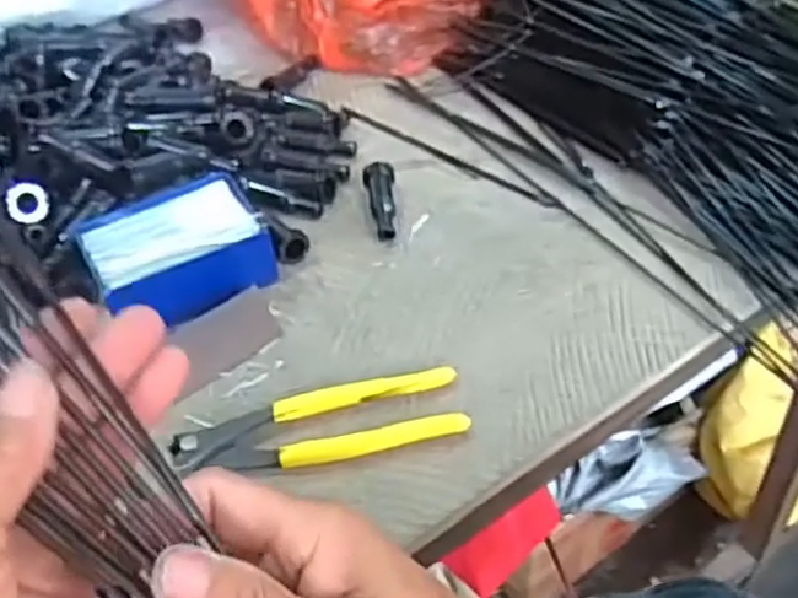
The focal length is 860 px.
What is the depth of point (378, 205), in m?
0.61
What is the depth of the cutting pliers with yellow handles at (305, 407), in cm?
47.9
